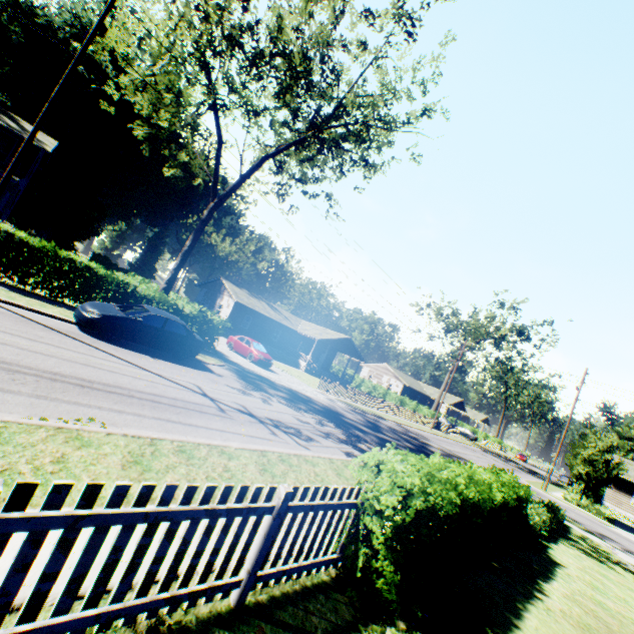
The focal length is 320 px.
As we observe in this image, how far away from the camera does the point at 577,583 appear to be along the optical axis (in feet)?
29.1

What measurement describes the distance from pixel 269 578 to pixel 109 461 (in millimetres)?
2846

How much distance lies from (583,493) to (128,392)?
3838 centimetres

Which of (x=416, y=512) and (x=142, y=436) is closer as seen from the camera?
(x=416, y=512)

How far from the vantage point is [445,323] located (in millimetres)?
49395

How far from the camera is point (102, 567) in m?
2.47

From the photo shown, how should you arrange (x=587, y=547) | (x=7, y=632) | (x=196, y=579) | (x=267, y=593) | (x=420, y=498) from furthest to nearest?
(x=587, y=547) > (x=420, y=498) > (x=267, y=593) > (x=196, y=579) > (x=7, y=632)

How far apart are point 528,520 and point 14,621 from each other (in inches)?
497

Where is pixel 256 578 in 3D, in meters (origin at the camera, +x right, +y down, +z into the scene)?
(-0.67, 2.92, 3.57)

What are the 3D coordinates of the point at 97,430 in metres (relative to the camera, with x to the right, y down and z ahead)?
(-3.69, 1.91, 5.41)

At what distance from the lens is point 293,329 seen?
140 feet

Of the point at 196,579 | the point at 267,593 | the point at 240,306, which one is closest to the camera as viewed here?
the point at 196,579

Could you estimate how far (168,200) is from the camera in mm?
53414

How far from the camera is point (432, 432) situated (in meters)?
36.5

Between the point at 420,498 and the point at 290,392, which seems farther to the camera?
the point at 290,392

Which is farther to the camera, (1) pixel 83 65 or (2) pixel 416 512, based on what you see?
(1) pixel 83 65

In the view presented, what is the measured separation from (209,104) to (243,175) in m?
4.06

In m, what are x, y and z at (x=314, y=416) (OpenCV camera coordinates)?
(-0.09, 4.83, 15.52)

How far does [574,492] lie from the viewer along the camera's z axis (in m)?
29.2

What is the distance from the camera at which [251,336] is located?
4026 cm

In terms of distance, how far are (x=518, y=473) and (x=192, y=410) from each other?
4001 cm

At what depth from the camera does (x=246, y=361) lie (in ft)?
82.3

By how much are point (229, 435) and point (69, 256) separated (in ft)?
40.6
